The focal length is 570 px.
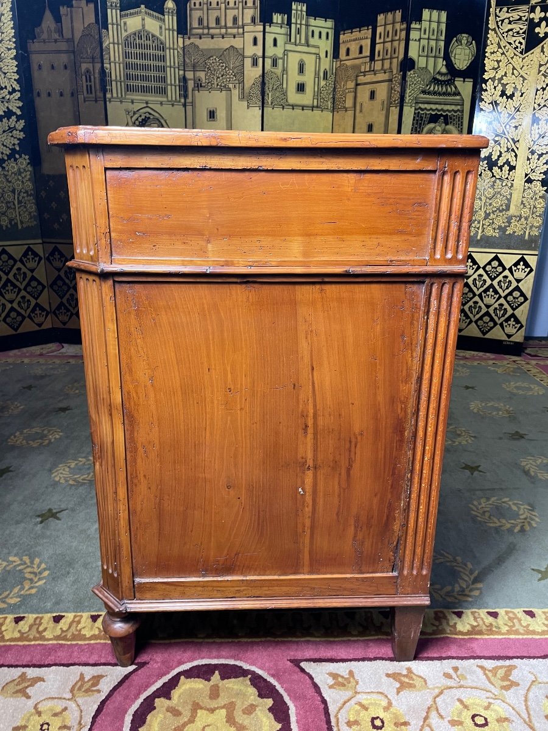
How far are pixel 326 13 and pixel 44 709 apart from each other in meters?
3.98

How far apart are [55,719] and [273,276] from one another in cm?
99

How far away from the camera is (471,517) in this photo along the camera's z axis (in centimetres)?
196

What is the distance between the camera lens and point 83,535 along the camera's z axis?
1827 millimetres

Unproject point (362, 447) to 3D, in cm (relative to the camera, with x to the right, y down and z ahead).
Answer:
(18, 16, 115)

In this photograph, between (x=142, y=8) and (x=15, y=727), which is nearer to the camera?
(x=15, y=727)

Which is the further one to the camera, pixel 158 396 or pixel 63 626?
pixel 63 626

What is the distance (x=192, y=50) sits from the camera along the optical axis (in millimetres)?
3715

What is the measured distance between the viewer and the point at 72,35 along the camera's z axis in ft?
11.9

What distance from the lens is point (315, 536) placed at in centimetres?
120

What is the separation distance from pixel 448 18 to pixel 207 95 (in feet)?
5.30

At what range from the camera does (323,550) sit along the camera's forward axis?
121 centimetres

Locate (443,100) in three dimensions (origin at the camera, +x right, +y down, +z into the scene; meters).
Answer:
(1.12, -1.75, 3.78)

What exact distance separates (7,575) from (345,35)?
368 cm

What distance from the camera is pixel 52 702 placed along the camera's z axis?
1.19 m

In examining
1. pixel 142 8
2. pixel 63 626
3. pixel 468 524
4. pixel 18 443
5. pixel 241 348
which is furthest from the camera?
pixel 142 8

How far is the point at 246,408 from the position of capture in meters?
1.11

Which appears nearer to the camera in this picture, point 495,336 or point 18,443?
point 18,443

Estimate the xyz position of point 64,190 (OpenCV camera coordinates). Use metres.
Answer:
(-1.38, -1.15, 3.78)

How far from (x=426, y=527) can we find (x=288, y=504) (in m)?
0.29

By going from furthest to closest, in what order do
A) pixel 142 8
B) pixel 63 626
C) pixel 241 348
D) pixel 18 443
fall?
pixel 142 8 > pixel 18 443 > pixel 63 626 > pixel 241 348

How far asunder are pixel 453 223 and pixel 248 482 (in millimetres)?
628

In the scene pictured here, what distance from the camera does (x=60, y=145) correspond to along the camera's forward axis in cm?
102
